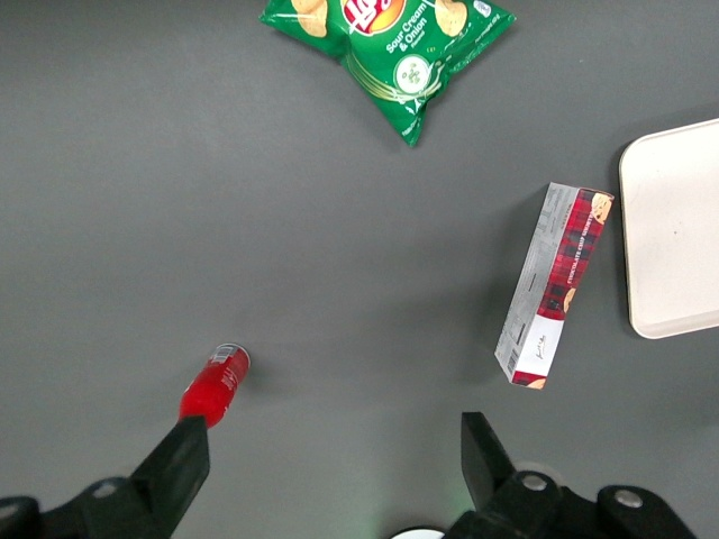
What depth does the camera see the box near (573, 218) at? Reply in plain English.
Answer: About 455 millimeters from the camera.
For alignment with the box, how much vertical motion in the tool frame does the gripper need? Reply in plain English.
Answer: Target offset 62 millimeters up.
How far does the box sit to either side of the jaws? Reply in plain English.
Answer: 235 millimeters to the right, more or less.
